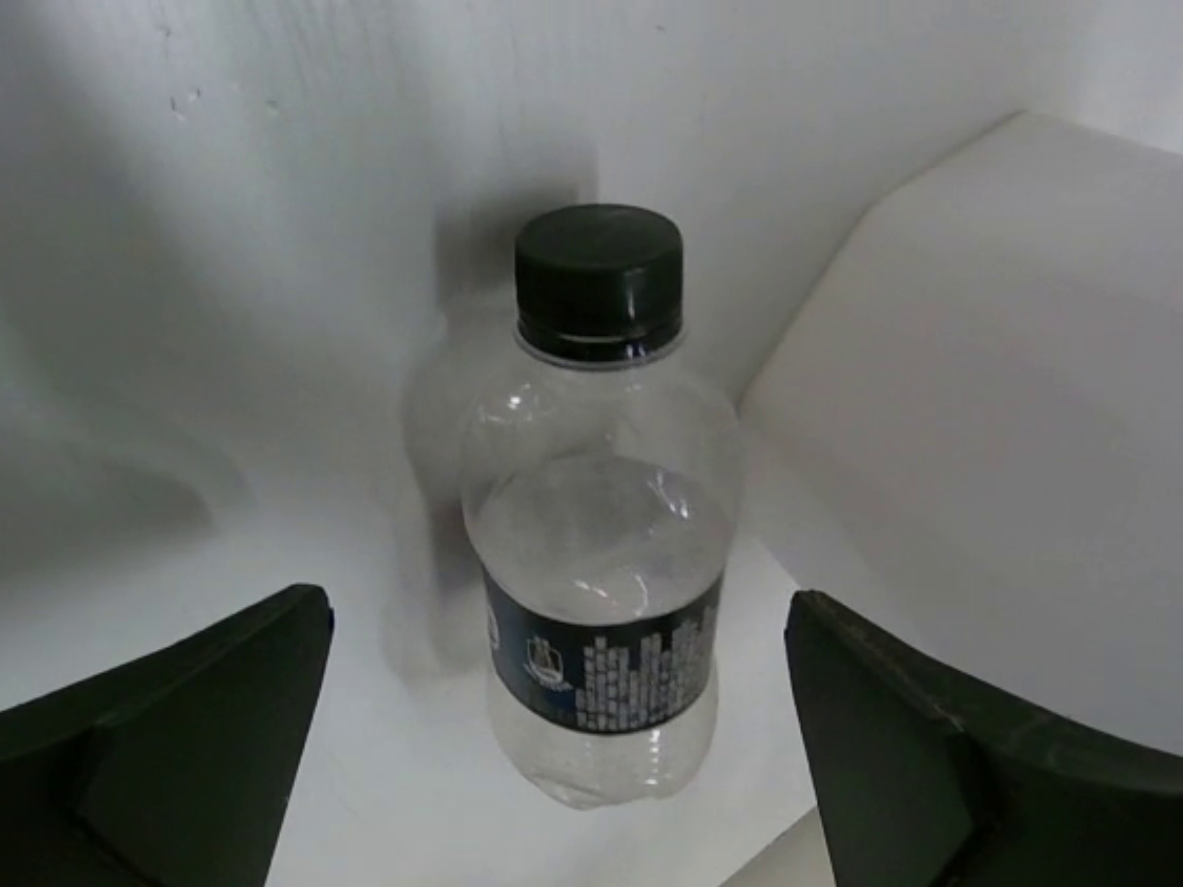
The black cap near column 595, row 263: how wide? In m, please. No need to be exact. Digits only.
0.03
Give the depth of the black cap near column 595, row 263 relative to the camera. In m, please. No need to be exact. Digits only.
0.14
